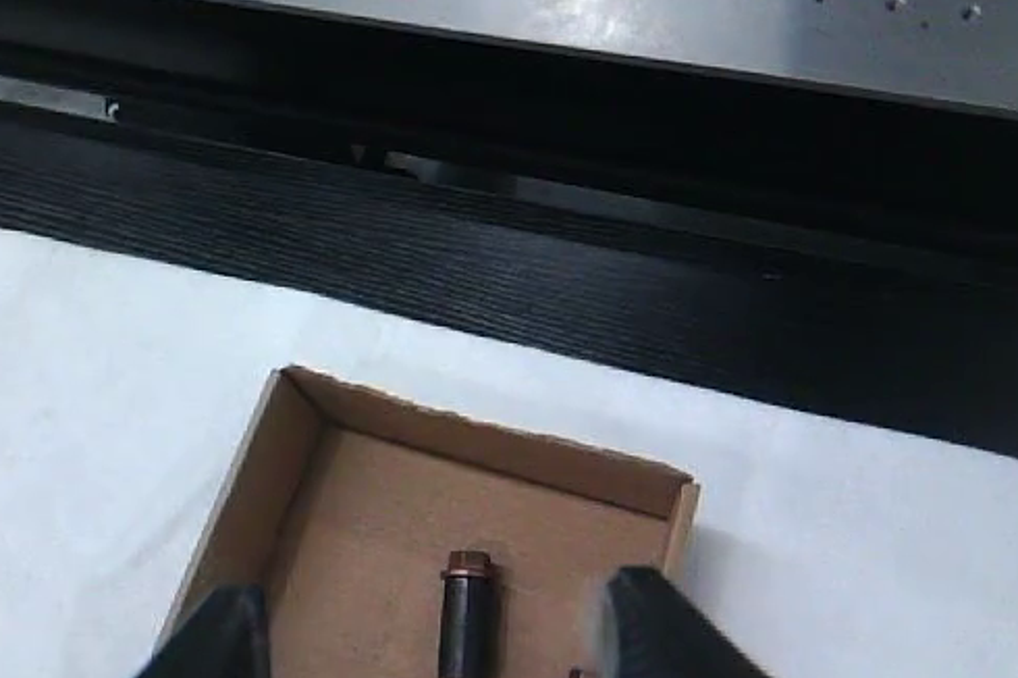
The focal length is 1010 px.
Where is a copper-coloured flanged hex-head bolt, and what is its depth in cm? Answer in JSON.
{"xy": [466, 660], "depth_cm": 34.6}
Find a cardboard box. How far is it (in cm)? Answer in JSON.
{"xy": [356, 485], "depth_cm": 38.9}
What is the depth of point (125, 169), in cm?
46.5
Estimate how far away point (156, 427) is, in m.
0.412
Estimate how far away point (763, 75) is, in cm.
36.4
